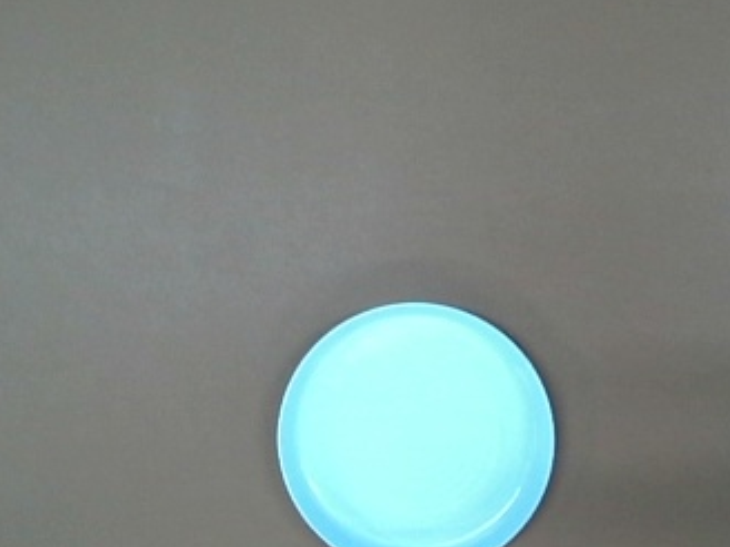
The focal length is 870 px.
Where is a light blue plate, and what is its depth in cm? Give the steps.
Pixel: (412, 421)
Edges: (279, 439), (553, 439)
Apparent size = 553 - 279 = 274 px
Real size ~ 18.5 cm
Distance from the camera = focal length * real size / apparent size = 870 * 18.5 / 274 = 58.7 cm
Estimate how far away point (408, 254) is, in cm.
58.3
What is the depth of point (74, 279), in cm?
58.9
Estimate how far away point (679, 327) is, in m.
0.586
